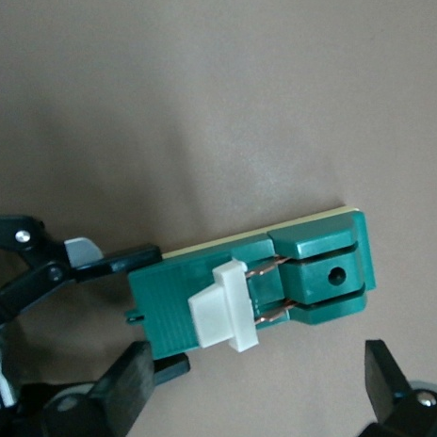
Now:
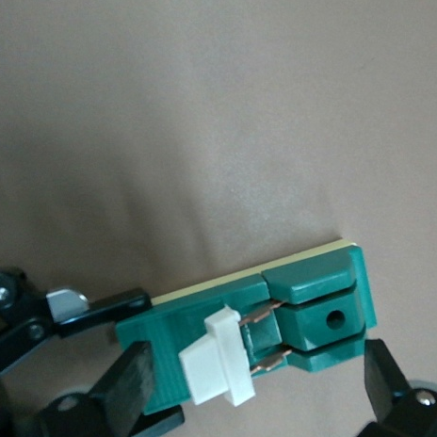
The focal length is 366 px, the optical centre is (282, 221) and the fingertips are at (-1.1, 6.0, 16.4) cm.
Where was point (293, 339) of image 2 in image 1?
[296, 294]
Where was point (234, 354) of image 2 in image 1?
[239, 303]
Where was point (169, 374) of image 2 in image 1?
[177, 322]
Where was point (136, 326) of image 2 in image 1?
[147, 275]
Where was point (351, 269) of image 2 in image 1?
[354, 230]
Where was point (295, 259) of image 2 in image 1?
[300, 221]
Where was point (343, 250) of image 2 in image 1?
[346, 214]
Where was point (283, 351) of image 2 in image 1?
[285, 306]
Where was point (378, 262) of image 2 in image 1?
[379, 230]
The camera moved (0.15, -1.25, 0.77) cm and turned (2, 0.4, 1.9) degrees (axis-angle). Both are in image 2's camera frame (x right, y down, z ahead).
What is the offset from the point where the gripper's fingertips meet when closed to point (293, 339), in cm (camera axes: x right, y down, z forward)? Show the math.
Match in image 1: (296, 294)
Lens distortion: small
With the camera's turn undone = (296, 294) rotated by (-2, -0.4, -1.9) degrees = (296, 307)
Parallax in y = 307 - 339 = -32 px
Pixels from centre = 307 - 221 = 86 px
Depth = (focal length * move down - pixels from centre * move ahead) / parallax = (366 * (-1.25) - 86 * 0.77) / (-32) = (-457.5 - 66.22) / (-32) = -523.72 / (-32) = 16.4 cm
Right of the camera = (x - centre x) * depth / focal length = (293 - 282) * 16.4 / 366 = 0.5 cm
Down from the camera = (y - centre y) * depth / focal length = (339 - 221) * 16.4 / 366 = 5.3 cm
From the fingertips = (right, down, depth) - fingertips = (0.5, 5.3, 16.4) - (-1.1, 6.0, 16.4) = (1.6, -0.7, 0.0) cm
Between the fingers? yes
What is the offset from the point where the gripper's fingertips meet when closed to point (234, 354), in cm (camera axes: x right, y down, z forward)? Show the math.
Match in image 1: (239, 303)
Lens distortion: small
With the camera's turn undone = (239, 303) rotated by (-2, -0.4, -1.9) degrees = (239, 318)
Parallax in y = 318 - 354 = -36 px
Pixels from centre = 318 - 221 = 97 px
Depth = (focal length * move down - pixels from centre * move ahead) / parallax = (366 * (-1.25) - 97 * 0.77) / (-36) = (-457.5 - 74.69) / (-36) = -532.19 / (-36) = 14.8 cm
Right of the camera = (x - centre x) * depth / focal length = (234 - 282) * 14.8 / 366 = -1.9 cm
Down from the camera = (y - centre y) * depth / focal length = (354 - 221) * 14.8 / 366 = 5.4 cm
From the fingertips = (right, down, depth) - fingertips = (-1.9, 5.4, 14.8) - (-1.1, 6.0, 16.4) = (-0.8, -0.6, -1.6) cm
Between the fingers? yes
